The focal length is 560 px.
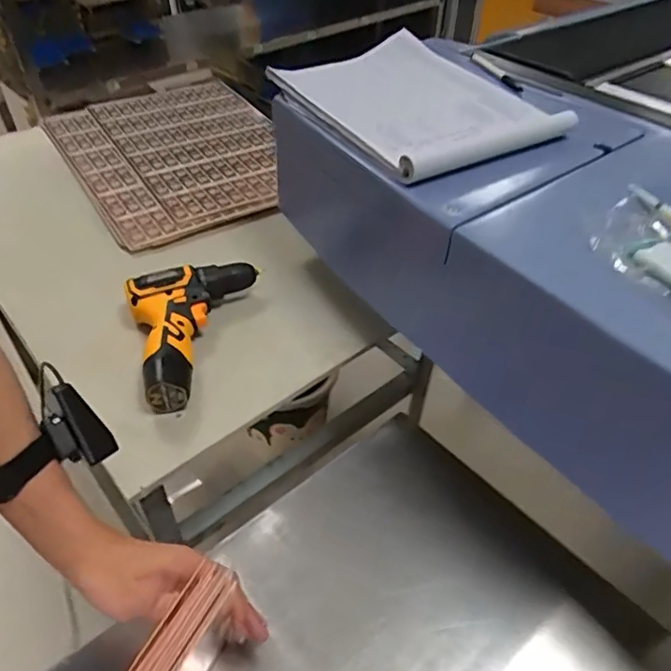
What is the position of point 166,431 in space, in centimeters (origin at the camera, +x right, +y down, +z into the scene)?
(-17.4, 9.9, 57.6)

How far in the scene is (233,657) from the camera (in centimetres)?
50.0

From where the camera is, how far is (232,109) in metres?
1.146

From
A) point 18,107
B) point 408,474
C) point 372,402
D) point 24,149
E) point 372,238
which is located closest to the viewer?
point 372,238

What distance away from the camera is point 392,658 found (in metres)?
0.492

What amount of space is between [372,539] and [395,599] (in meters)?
0.066

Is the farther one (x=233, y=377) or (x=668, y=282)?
(x=233, y=377)

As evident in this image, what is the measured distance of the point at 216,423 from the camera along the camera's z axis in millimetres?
589

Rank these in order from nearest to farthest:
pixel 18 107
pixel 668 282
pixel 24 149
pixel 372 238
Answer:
pixel 668 282 < pixel 372 238 < pixel 24 149 < pixel 18 107

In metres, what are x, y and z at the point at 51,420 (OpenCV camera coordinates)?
(-0.222, 0.066, 0.435)

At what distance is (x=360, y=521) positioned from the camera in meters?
0.597

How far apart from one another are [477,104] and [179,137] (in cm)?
61.2

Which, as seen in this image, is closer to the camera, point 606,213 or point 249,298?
point 606,213

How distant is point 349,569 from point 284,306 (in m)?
0.341

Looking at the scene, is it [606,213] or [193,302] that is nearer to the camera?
[606,213]

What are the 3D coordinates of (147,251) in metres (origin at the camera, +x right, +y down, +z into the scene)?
(-0.265, -0.118, 0.783)

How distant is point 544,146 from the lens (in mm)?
570

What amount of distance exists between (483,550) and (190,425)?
0.327m

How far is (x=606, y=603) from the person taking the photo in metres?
0.533

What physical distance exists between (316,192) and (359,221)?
0.088 metres

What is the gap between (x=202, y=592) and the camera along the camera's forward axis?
0.373 m

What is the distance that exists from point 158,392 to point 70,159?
0.615m

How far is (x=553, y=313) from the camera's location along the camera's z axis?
1.335 ft
